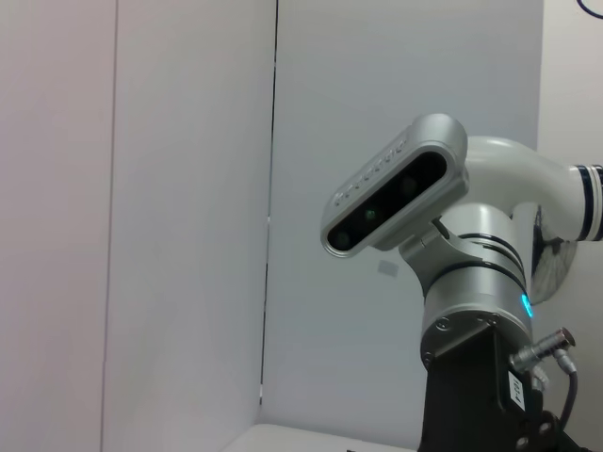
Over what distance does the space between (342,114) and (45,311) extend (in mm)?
551

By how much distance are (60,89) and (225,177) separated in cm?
31.5

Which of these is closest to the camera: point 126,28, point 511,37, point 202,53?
point 126,28

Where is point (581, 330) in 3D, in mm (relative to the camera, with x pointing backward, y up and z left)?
(-2108, -373, -1041)

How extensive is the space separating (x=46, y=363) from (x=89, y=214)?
135mm

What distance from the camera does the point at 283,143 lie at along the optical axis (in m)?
0.921

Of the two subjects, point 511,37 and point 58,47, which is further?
point 511,37

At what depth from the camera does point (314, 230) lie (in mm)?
907

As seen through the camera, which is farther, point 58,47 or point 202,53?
point 202,53

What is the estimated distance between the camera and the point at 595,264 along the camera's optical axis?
2.099 metres

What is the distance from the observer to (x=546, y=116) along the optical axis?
7.449 feet

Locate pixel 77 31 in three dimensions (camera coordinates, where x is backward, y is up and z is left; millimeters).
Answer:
(-498, 170, 187)

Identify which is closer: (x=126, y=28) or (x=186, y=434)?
(x=126, y=28)

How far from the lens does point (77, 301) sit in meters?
0.522

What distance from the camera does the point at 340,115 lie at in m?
0.891

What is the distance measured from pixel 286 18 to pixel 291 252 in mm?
373

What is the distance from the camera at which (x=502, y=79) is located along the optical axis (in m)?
0.816

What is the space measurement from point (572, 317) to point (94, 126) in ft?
6.667

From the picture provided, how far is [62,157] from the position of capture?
1.612 feet

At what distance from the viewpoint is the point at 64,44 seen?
48.4 centimetres

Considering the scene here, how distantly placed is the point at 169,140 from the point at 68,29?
7.06 inches

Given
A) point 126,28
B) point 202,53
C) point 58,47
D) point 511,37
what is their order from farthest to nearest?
point 511,37, point 202,53, point 126,28, point 58,47

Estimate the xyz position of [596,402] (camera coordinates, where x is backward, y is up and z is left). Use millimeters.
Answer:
(-2084, -628, -1085)
